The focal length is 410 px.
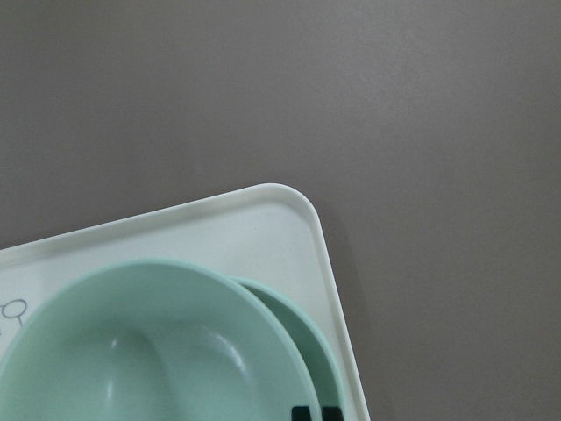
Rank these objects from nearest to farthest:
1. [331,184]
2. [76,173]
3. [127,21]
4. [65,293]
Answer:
[65,293], [331,184], [76,173], [127,21]

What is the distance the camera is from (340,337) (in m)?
0.26

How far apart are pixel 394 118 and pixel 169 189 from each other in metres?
0.17

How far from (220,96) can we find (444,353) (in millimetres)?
236

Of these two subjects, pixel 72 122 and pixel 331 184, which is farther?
pixel 72 122

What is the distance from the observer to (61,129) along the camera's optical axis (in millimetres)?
317

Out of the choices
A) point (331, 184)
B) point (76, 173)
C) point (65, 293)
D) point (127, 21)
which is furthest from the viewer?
point (127, 21)

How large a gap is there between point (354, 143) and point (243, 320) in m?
0.15

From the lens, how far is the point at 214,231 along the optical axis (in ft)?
0.93

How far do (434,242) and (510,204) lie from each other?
2.22 inches

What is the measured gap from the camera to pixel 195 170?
29.7 centimetres

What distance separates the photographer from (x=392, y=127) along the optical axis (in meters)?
0.29

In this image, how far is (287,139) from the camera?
29.5cm

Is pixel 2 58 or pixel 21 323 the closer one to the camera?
pixel 21 323

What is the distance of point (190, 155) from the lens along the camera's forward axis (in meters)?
0.30

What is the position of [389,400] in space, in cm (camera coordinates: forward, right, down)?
(25.2, 6.7, 11.9)

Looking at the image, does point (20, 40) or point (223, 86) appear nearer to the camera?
point (223, 86)

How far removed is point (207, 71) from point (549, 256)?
272 mm

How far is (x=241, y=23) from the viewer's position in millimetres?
319

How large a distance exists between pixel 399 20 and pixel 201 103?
16.2 cm

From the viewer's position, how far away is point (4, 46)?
340 millimetres

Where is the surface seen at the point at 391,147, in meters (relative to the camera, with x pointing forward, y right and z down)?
(0.285, 0.077, -0.043)

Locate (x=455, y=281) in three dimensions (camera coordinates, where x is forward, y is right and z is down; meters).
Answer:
(0.262, 0.112, 0.047)
